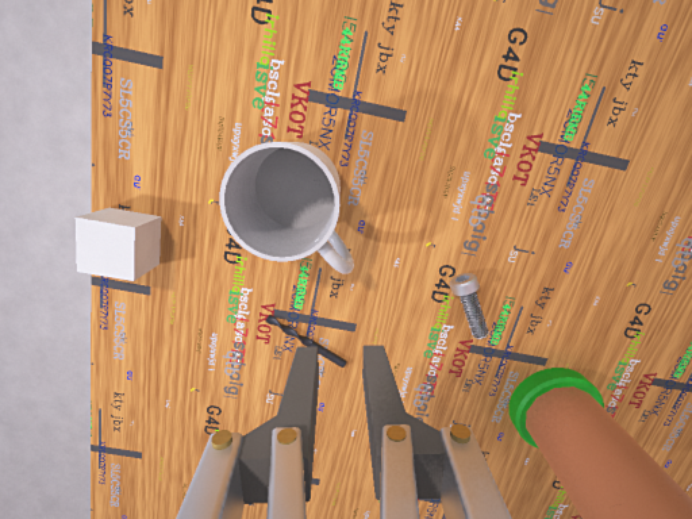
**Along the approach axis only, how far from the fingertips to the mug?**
21.7 centimeters

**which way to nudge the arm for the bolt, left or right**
Right

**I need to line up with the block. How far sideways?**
Left 17.4 centimeters

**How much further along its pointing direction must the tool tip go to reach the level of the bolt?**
19.6 centimeters

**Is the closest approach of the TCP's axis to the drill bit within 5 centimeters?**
No

